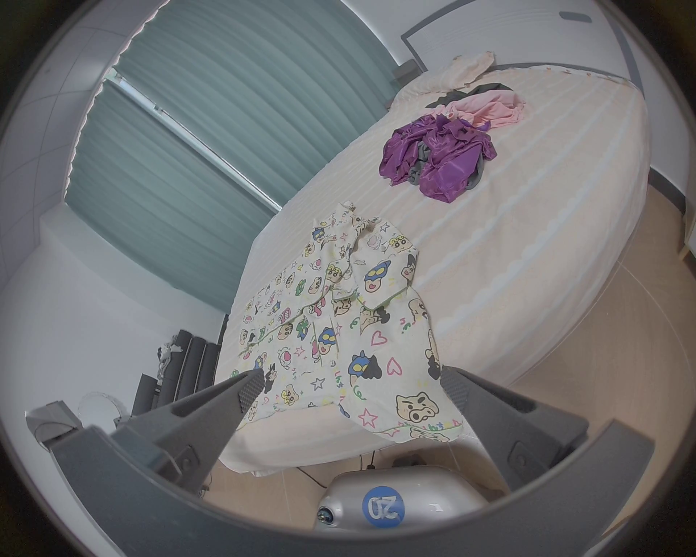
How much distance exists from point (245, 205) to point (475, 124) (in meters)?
1.846

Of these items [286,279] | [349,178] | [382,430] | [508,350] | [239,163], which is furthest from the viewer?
[239,163]

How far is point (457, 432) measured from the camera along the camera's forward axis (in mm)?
161

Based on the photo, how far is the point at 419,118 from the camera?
414 mm

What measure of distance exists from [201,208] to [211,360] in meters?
1.622

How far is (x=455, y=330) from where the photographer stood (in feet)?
0.650

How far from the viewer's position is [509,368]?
0.146 metres

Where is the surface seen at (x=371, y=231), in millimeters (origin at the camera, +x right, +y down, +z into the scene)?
(53, -106, 408)

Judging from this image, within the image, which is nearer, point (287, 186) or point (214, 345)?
point (287, 186)

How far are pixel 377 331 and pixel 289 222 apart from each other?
0.877 meters

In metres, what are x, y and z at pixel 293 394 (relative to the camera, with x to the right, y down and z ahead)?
(-0.097, 0.204, 0.292)

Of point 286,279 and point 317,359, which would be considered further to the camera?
point 286,279

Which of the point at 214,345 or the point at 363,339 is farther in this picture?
the point at 214,345

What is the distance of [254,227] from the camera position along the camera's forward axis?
175.7 centimetres

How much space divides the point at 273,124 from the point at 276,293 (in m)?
1.529

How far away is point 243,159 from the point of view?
4.306ft

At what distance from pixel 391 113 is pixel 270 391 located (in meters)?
1.586

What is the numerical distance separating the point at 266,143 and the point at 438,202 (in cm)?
164.3

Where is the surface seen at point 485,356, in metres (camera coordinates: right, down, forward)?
(0.149, 0.084, 0.167)

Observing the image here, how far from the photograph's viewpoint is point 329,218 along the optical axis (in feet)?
1.708

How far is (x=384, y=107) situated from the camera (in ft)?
4.418

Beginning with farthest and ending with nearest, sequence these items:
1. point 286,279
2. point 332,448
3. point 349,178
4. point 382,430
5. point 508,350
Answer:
point 349,178, point 286,279, point 332,448, point 382,430, point 508,350

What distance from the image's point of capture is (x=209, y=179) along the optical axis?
52.40 inches
